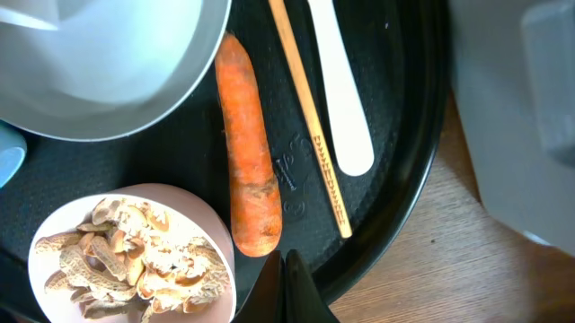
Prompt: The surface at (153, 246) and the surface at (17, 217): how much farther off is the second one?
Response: about 3.3 cm

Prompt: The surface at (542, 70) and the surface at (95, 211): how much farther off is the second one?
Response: about 6.7 cm

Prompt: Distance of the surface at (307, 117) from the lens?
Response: about 17.3 cm

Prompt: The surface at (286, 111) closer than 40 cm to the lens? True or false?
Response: true

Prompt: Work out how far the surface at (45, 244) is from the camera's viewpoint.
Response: about 16.2 cm

